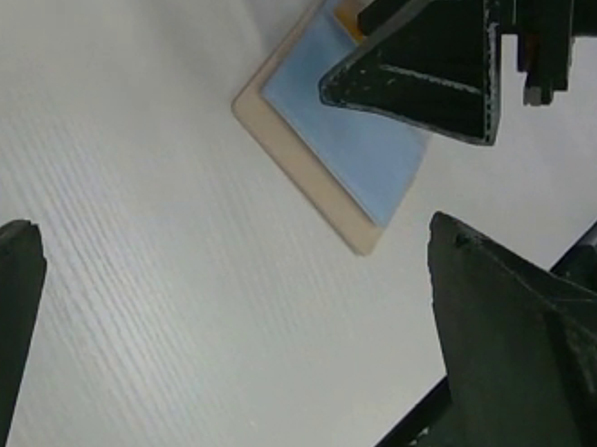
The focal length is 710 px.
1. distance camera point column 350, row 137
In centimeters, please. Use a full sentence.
The z-distance from the camera to point column 350, row 137 is 35.5cm.
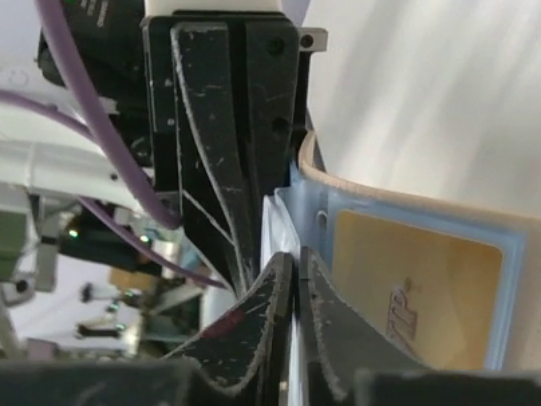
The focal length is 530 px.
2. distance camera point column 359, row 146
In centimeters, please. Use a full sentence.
The z-distance from the camera to point column 359, row 146 is 44.3cm.
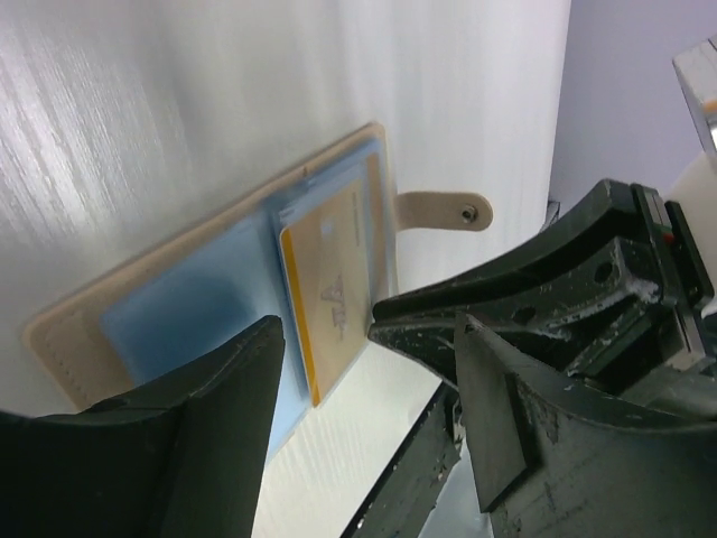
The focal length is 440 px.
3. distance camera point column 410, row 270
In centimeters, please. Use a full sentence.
The z-distance from the camera to point column 410, row 270 is 27.0cm.
